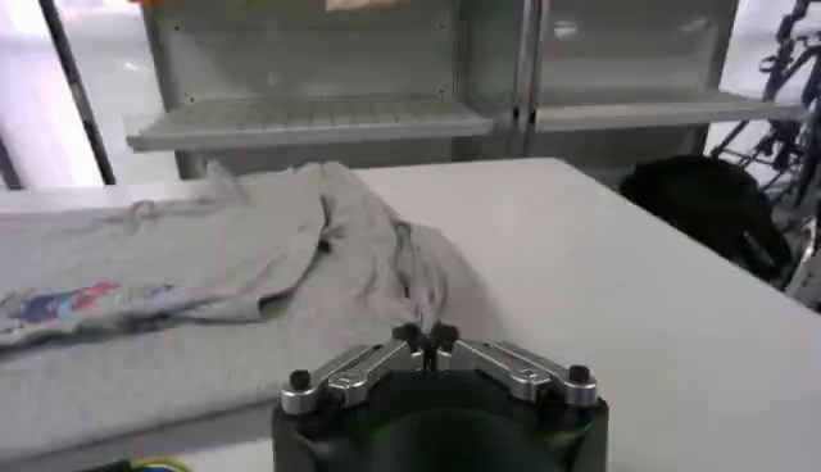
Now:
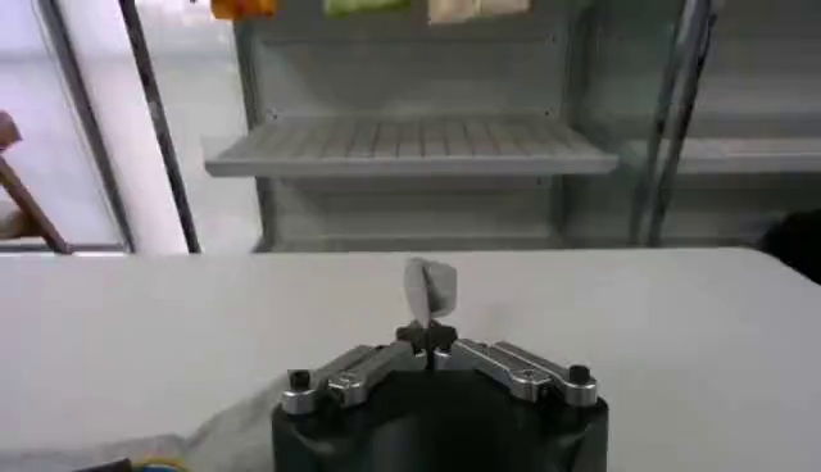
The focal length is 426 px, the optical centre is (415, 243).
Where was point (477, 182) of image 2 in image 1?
[386, 154]
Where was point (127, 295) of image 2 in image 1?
[94, 206]
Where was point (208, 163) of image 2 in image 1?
[130, 138]
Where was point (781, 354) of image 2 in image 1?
[542, 203]
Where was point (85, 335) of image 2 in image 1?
[69, 226]
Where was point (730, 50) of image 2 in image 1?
[581, 37]
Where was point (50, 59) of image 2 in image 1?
out of view
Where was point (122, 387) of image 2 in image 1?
[111, 245]
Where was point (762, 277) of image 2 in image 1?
[551, 172]
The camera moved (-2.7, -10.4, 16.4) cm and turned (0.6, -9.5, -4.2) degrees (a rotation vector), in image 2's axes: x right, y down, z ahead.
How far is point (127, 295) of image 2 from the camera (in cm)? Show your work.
Same point in image 1: (94, 206)
Lens distortion: small
Corrected for the turn = (94, 206) rotated by (-0.6, 9.5, 4.2) degrees = (196, 195)
Disparity in y = 195 - 295 = -100 px
Pixels from centre = 195 - 243 = -48 px
Depth = (focal length * move down - pixels from centre * move ahead) / disparity = (426 * (-10.4) - (-48) * 16.4) / (-100) = (-4430.4 - (-787.2)) / (-100) = -3643.2 / (-100) = 36.4 cm
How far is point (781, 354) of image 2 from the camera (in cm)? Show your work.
Same point in image 1: (542, 203)
Lens distortion: small
Corrected for the turn = (542, 203) rotated by (-0.6, 9.5, 4.2) degrees = (626, 218)
Disparity in x = 626 - 781 = -155 px
Pixels from centre = 626 - 415 = 211 px
Depth = (focal length * move right - pixels from centre * move ahead) / disparity = (426 * (-2.7) - 211 * 16.4) / (-155) = (-1150.2 - 3460.4) / (-155) = -4610.6 / (-155) = 29.7 cm
